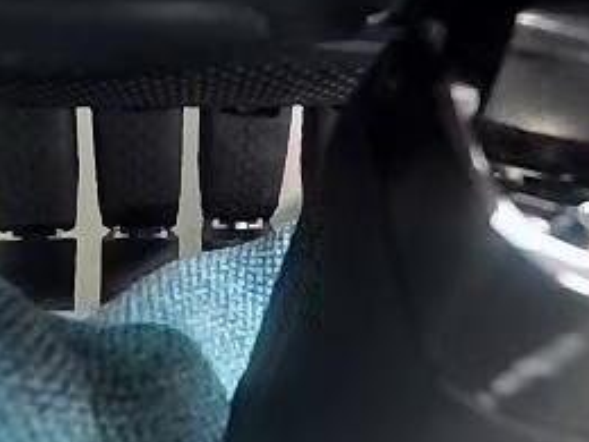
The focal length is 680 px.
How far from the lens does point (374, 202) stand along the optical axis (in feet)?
0.222

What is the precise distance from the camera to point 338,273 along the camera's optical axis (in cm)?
7.3

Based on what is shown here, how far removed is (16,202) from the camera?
133 millimetres

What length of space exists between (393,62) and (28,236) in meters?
0.099

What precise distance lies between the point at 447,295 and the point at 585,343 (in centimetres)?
1.1

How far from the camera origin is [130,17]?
6.7 centimetres

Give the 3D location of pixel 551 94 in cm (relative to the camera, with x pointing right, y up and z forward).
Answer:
(2.3, 1.2, 6.4)

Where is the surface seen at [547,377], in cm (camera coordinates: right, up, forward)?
(2.1, -1.3, 6.2)

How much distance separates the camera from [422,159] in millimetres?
63

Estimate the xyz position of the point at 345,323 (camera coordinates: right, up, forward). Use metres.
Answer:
(0.005, -0.010, 0.073)

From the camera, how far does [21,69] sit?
0.077m

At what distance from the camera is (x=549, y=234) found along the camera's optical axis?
6.4 centimetres

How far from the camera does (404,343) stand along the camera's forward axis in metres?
0.068

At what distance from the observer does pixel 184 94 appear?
0.288 feet

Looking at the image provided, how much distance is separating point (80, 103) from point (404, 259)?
0.153 ft
